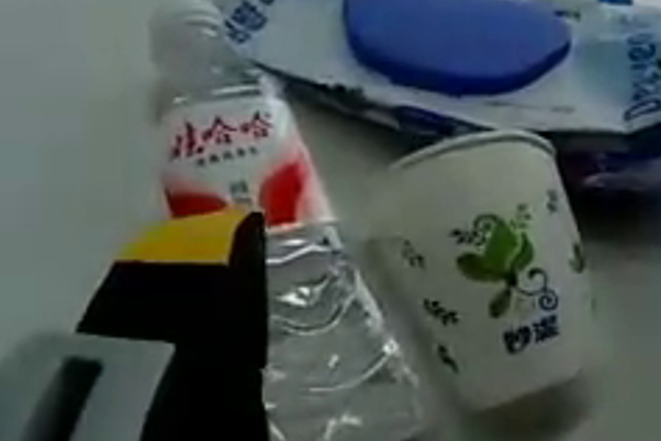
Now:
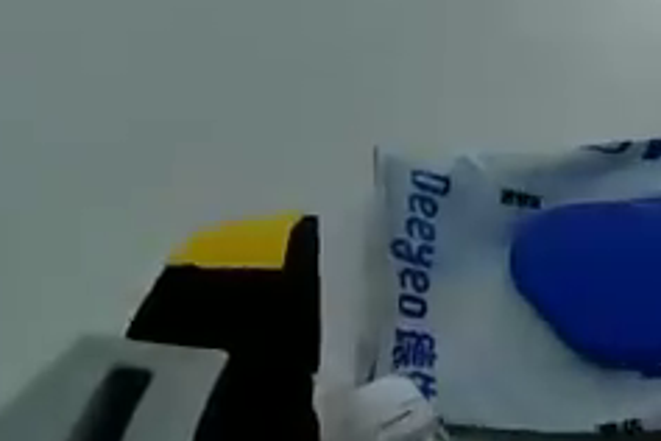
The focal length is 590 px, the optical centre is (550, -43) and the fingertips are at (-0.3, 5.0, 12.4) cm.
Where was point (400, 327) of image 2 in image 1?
[247, 0]
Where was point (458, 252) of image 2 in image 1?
out of view
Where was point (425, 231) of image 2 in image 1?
out of view
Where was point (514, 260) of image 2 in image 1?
out of view
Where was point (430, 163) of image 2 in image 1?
out of view
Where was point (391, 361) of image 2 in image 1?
[231, 14]
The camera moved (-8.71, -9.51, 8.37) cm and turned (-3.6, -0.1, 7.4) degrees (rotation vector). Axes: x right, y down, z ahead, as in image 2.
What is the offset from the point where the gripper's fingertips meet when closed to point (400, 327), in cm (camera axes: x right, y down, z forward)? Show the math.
Same point in image 1: (247, 0)
Lens distortion: too large to triangulate
Depth by eye ≈ 16.1 cm
Right of the camera ≈ -4.9 cm
Down from the camera ≈ 12.1 cm
From the fingertips = (right, down, depth) − fingertips = (-4.9, 12.1, 16.1) − (-0.3, 5.0, 12.4) = (-4.6, 7.1, 3.7) cm
Between the fingers? no
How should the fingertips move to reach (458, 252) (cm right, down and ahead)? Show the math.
Same point in image 1: out of view, so can't triangulate
Depth by eye ≈ 19.1 cm
Right of the camera ≈ -3.3 cm
Down from the camera ≈ 10.6 cm
From the fingertips = (right, down, depth) − fingertips = (-3.3, 10.6, 19.1) − (-0.3, 5.0, 12.4) = (-3.0, 5.6, 6.7) cm
Between the fingers? no
